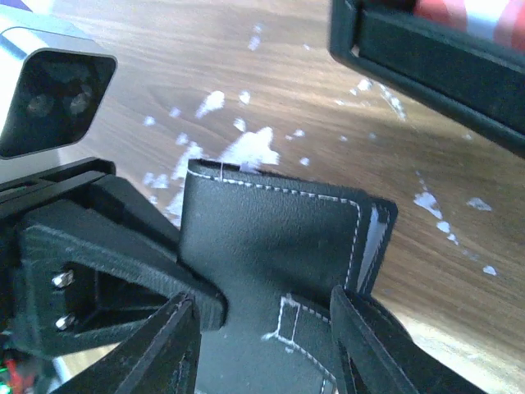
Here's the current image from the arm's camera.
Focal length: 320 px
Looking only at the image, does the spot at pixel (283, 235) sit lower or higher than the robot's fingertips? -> higher
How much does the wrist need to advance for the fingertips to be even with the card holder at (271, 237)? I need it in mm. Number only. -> 19
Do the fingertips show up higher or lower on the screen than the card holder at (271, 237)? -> lower
